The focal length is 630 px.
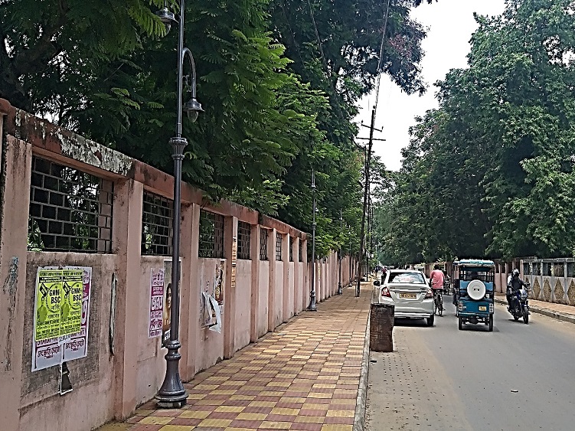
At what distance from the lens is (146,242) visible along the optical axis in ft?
27.4

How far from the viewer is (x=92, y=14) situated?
5671 mm

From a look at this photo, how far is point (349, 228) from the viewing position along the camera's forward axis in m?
47.1

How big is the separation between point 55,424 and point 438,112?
40.8 metres

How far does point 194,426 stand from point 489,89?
32042 millimetres

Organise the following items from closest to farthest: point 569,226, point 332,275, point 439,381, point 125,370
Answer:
point 125,370, point 439,381, point 569,226, point 332,275

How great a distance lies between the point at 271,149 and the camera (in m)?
9.66

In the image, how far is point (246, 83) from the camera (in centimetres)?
845

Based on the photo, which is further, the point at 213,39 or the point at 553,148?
the point at 553,148

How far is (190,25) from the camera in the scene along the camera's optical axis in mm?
8622

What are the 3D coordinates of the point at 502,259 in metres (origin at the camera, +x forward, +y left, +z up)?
(39.97, -13.78, -2.85)

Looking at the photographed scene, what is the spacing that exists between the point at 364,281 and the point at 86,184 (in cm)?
6908

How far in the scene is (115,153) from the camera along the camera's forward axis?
674cm

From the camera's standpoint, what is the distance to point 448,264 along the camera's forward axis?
57322mm

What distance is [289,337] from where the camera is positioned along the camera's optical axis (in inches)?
594

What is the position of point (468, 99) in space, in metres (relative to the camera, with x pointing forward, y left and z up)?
(35.99, -10.43, 6.69)

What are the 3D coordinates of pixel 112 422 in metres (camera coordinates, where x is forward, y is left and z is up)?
(6.82, 1.84, -2.20)

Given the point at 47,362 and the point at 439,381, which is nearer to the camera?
the point at 47,362

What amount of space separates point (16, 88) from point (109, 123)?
1108mm

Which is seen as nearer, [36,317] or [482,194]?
[36,317]

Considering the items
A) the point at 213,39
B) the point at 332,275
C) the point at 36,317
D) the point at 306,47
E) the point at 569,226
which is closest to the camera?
the point at 36,317

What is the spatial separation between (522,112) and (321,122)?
16332 millimetres

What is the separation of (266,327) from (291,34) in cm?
957
